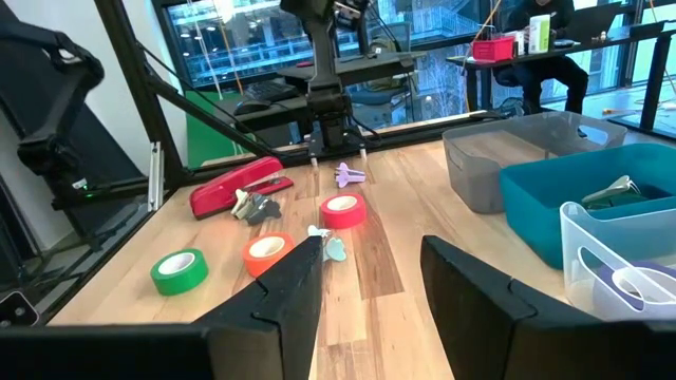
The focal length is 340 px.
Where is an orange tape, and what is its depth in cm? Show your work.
Position in the image: (270, 246)
Endpoints: (245, 265), (287, 234)
Size in the image = sqrt((287 - 245)^2 + (265 - 234)^2) = 52 px
Actual size ≈ 6.3 cm
Depth = focal length * actual size / size in the image = 340 * 6.3 / 52 = 41.2 cm
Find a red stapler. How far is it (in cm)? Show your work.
Position in the image: (212, 196)
Endpoints: (190, 203), (275, 172)
Size in the image = sqrt((275 - 190)^2 + (203 - 172)^2) = 90 px
Actual size ≈ 16.1 cm
Depth = focal length * actual size / size in the image = 340 * 16.1 / 90 = 60.8 cm
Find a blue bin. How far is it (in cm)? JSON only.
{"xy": [543, 184], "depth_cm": 41.1}
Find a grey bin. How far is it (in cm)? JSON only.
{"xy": [487, 147], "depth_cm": 53.8}
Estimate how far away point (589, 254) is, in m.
0.271
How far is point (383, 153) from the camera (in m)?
0.741
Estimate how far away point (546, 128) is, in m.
0.530
